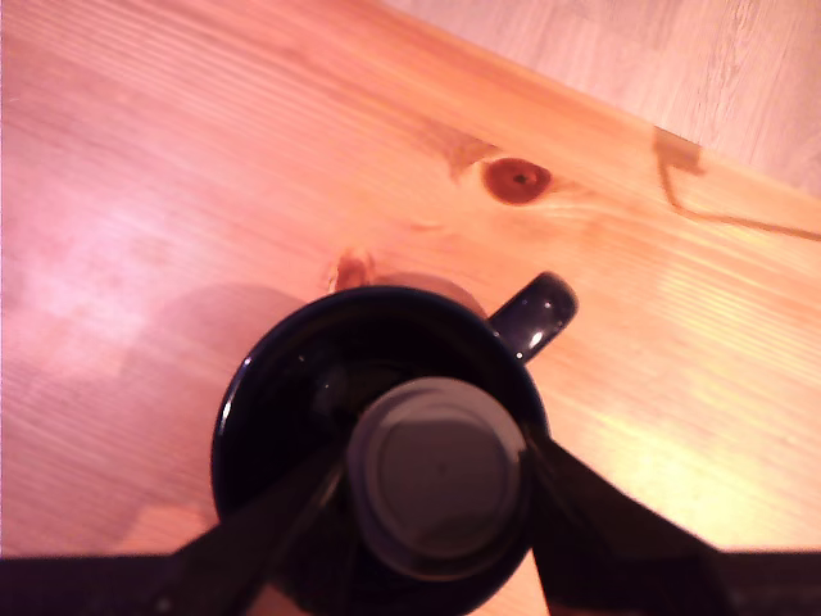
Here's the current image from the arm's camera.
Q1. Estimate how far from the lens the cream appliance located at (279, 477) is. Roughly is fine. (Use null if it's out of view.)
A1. null

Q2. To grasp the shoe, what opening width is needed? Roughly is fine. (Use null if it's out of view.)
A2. null

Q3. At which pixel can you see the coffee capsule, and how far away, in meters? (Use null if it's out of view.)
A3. (436, 481), 0.10m

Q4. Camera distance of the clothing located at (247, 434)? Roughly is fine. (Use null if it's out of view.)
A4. null

